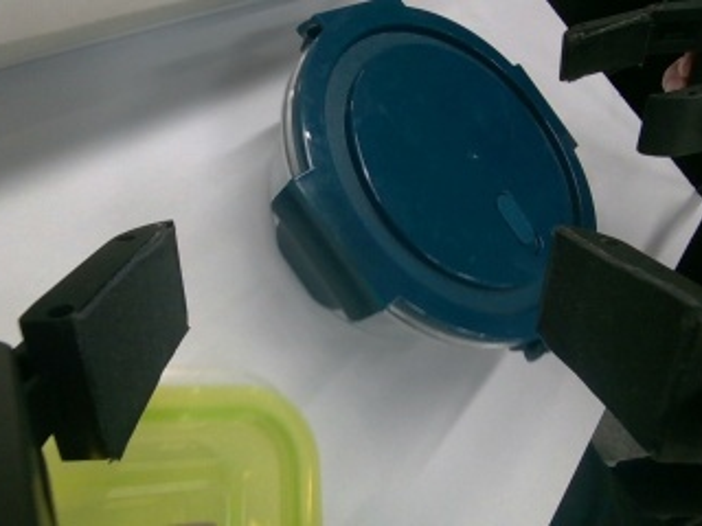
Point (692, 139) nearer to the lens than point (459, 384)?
yes
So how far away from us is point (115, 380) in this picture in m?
0.075 meters
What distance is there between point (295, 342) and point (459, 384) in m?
0.090 meters
